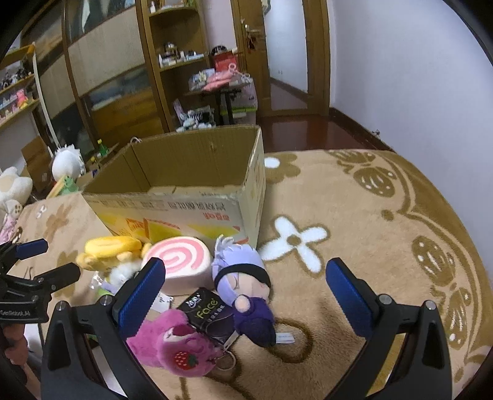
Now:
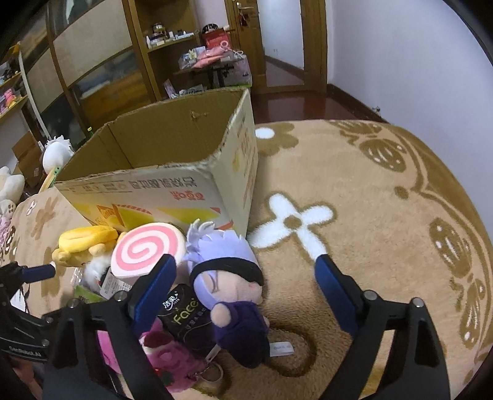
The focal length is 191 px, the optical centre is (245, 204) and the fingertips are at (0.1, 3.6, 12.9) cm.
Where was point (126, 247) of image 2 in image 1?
[157, 255]
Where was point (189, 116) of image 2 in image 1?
[208, 147]
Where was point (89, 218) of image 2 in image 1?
[111, 228]
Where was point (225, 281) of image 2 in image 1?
[244, 281]
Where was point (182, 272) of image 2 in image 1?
[206, 276]
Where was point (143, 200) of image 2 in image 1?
[175, 217]
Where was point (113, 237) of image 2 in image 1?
[138, 246]
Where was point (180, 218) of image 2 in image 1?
[205, 233]
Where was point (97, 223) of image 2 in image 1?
[120, 234]
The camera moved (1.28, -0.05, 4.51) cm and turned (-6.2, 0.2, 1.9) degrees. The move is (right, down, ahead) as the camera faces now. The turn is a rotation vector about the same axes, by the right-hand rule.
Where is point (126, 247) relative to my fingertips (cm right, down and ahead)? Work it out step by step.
In image 1: (157, 255)
Lens distortion: too large to triangulate
Depth by eye: about 14.5 cm
Right of the camera: about -10.8 cm
Down from the camera: about 3.9 cm
Offset = (right, down, depth) - fingertips = (-10.8, 3.9, 14.5) - (0.1, 3.6, 12.9) = (-10.9, 0.3, 1.6) cm
Between the fingers? no
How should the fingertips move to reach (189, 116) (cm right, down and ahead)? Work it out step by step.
In image 1: (208, 147)
Lens distortion: too large to triangulate
Depth by eye: about 22.5 cm
Right of the camera: about -7.5 cm
Down from the camera: about -11.6 cm
Offset = (right, down, depth) - fingertips = (-7.5, -11.6, 22.5) - (0.1, 3.6, 12.9) = (-7.6, -15.2, 9.6) cm
Between the fingers? no
